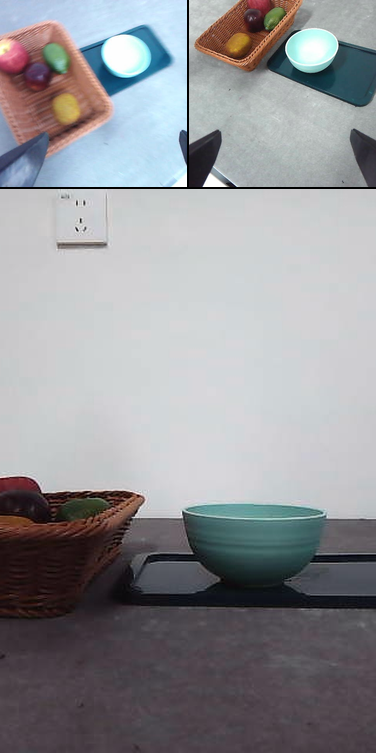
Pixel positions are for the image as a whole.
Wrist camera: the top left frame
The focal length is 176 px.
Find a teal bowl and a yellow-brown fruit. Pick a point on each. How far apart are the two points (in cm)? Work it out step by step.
Teal bowl: at (126, 56), depth ≈ 50.6 cm
Yellow-brown fruit: at (66, 108), depth ≈ 37.3 cm
Gap in the image plane ≈ 19.4 cm
Depth gap = 50.6 - 37.3 = 13.3 cm
Straight-line distance = √(gap in the image plane² + depth gap²) = √(19.4² + 13.3²) = 23.5 cm
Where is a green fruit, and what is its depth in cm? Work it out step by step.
Position in the image: (56, 58)
Edge pixels: (46, 44), (67, 70)
Size in the image = √((67 - 46)² + (70 - 44)²) = 33 px
Physical size ≈ 7.8 cm
Distance from the camera = focal length · physical size / size in the image = 176 · 7.8 / 33 = 41.6 cm
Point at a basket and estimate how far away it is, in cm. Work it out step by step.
Position in the image: (22, 113)
Edge pixels: (1, 108), (85, 59)
Size in the image = √((85 - 1)² + (108 - 59)²) = 97 px
Physical size ≈ 20.2 cm
Distance from the camera = focal length · physical size / size in the image = 176 · 20.2 / 97 = 36.7 cm
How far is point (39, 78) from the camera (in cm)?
38.1
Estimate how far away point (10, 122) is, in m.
0.340
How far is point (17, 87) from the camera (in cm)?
41.8
